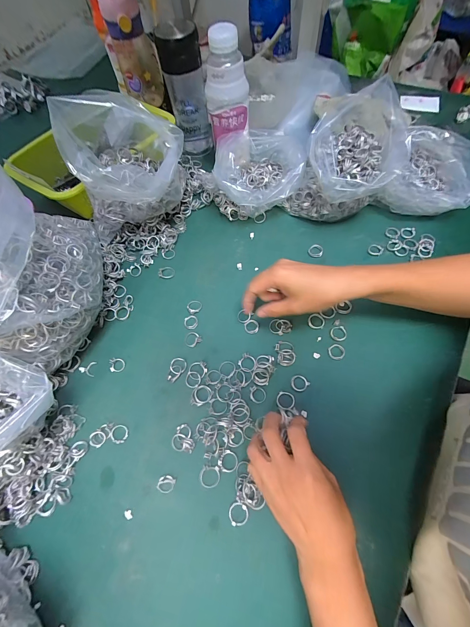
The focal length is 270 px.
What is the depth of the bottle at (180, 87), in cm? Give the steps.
Edge pixels: (175, 20), (197, 156)
Real size ≈ 24.5 cm
Apparent size = √((197 − 175)² + (156 − 20)²) = 138 px
Depth = focal length × real size ÷ apparent size = 270 × 24.5 ÷ 138 = 47.9 cm
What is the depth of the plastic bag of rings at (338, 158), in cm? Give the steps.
Edge pixels: (383, 76), (330, 222)
Real size ≈ 24.5 cm
Apparent size = √((383 − 330)² + (222 − 76)²) = 155 px
Depth = focal length × real size ÷ apparent size = 270 × 24.5 ÷ 155 = 42.7 cm
